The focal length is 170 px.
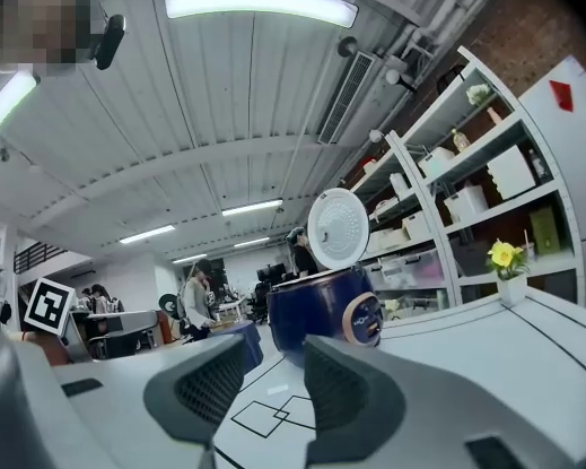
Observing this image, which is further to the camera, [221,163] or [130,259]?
[130,259]

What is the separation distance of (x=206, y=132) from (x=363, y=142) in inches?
83.04

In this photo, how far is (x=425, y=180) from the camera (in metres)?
1.239

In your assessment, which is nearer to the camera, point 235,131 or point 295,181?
point 235,131

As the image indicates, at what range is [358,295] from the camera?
335 millimetres

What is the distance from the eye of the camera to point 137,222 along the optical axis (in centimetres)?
270.2

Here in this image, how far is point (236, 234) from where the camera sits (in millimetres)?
5190

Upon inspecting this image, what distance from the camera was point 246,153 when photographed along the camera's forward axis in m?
2.073

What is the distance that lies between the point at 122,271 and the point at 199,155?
15.079ft

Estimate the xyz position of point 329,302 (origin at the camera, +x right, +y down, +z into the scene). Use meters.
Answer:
(0.073, 0.131, 0.319)

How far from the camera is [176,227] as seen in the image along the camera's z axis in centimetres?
353.0

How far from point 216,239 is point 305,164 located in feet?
11.814

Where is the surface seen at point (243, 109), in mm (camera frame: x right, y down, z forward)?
(-509, -1404, 1653)

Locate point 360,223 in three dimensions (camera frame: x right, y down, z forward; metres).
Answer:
(0.196, -0.034, 0.489)

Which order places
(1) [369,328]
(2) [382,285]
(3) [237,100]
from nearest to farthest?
(1) [369,328], (3) [237,100], (2) [382,285]

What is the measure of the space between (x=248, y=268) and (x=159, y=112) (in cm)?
484.2

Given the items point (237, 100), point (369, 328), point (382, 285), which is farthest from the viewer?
point (382, 285)

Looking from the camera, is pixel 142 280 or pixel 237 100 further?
pixel 142 280

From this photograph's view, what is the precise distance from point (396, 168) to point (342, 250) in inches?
68.94

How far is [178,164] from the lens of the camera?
5.935 feet

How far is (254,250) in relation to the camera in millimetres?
5679

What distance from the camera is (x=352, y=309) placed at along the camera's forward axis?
31.2 centimetres

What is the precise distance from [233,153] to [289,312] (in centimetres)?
219.7
